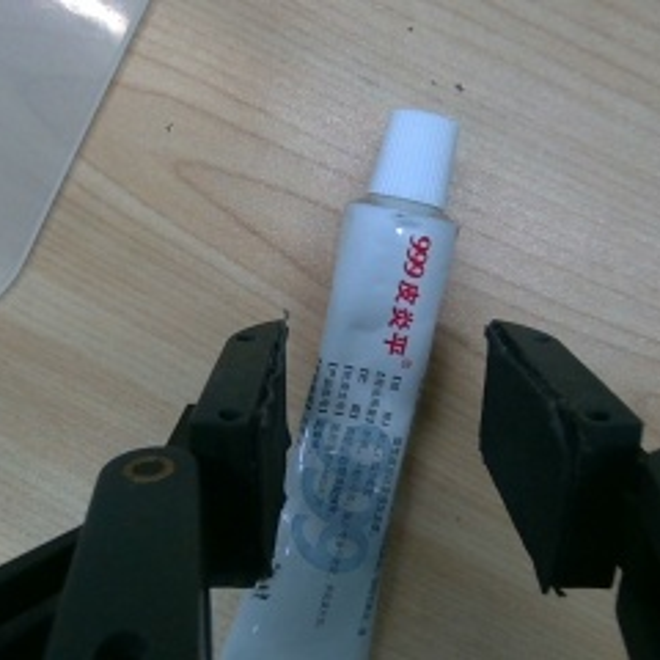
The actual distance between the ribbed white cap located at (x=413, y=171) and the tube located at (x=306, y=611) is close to 0.09 m.
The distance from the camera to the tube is 0.12 m.
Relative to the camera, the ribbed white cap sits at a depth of 0.11 m.
